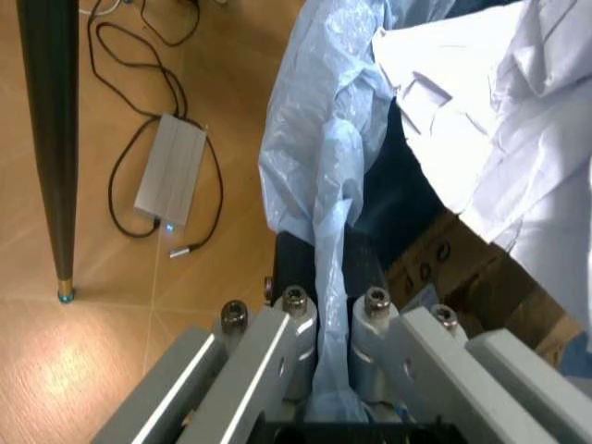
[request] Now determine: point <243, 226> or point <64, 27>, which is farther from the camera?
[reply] point <243, 226>
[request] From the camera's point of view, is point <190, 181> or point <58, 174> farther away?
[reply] point <190, 181>
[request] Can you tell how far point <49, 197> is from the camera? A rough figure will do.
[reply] about 426 millimeters
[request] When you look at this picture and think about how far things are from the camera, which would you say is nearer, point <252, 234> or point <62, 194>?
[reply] point <62, 194>
